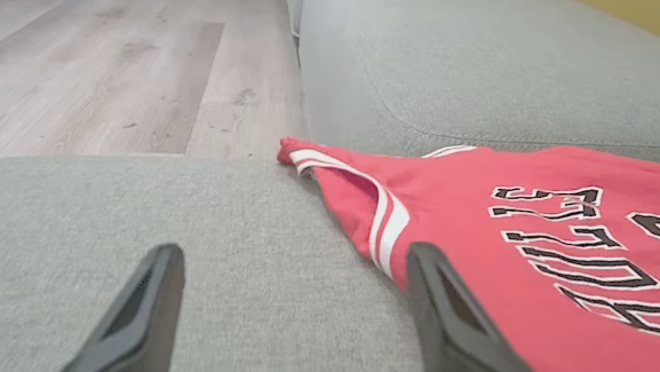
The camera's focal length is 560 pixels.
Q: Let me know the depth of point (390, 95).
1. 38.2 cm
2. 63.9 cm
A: 2. 63.9 cm
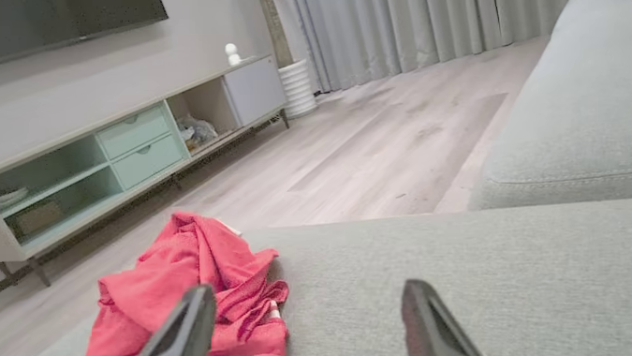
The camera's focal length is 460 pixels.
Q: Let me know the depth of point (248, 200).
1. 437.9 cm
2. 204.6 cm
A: 2. 204.6 cm
